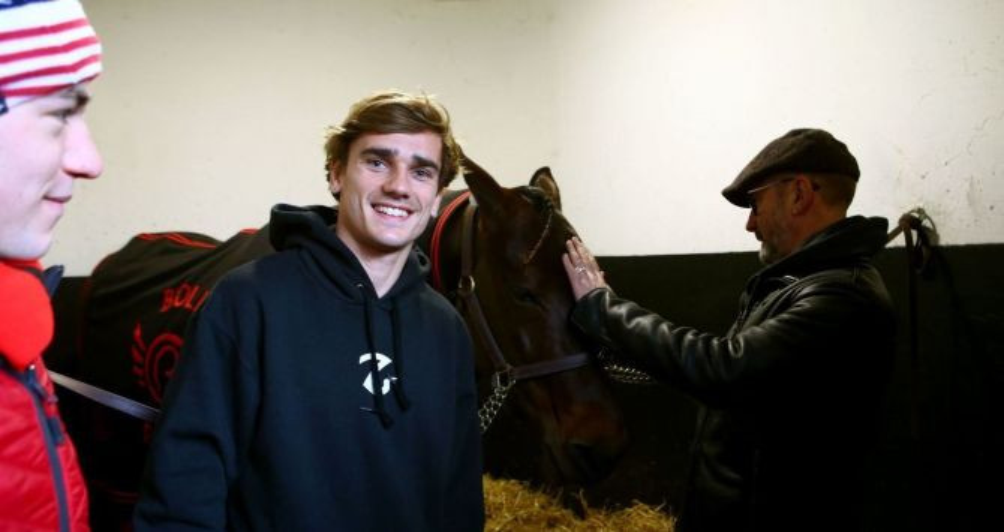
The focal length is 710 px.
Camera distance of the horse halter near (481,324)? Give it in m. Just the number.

1.53

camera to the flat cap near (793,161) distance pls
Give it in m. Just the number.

1.47

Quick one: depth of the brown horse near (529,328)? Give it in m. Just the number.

1.53

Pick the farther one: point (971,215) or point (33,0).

point (971,215)

